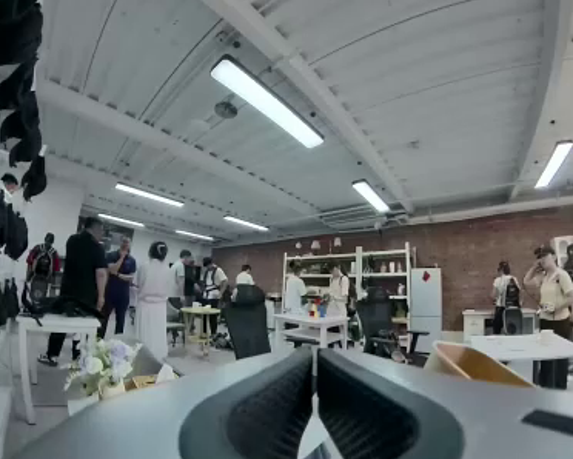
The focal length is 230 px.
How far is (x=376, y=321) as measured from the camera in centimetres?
215.1

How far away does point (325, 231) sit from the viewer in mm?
5304

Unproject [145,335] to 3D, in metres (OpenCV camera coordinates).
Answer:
(-1.570, 1.142, 2.261)

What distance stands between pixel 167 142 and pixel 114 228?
3794mm

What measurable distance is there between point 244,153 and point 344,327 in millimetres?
2740

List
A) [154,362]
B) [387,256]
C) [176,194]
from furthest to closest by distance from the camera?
1. [176,194]
2. [387,256]
3. [154,362]

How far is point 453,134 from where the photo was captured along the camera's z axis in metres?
2.276

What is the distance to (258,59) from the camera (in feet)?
5.675

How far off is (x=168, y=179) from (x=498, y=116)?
5100mm

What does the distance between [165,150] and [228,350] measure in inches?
128.37

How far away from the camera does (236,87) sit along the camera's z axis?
1.602m

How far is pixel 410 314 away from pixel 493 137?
308.3 centimetres

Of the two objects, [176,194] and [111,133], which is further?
[176,194]

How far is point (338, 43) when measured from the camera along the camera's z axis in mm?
1501

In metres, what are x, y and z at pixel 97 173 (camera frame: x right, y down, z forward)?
(-3.561, -1.058, 3.758)

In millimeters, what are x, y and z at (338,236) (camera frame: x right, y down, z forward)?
(1171, 157, 5199)

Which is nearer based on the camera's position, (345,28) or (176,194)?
(345,28)

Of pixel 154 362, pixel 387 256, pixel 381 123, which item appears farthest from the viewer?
pixel 387 256

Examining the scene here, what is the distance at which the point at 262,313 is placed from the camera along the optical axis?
6.344 feet

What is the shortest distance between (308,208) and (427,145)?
9.293 feet

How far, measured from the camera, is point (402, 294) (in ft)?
12.600

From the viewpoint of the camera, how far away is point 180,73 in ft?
6.185

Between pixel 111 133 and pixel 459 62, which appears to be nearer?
pixel 459 62
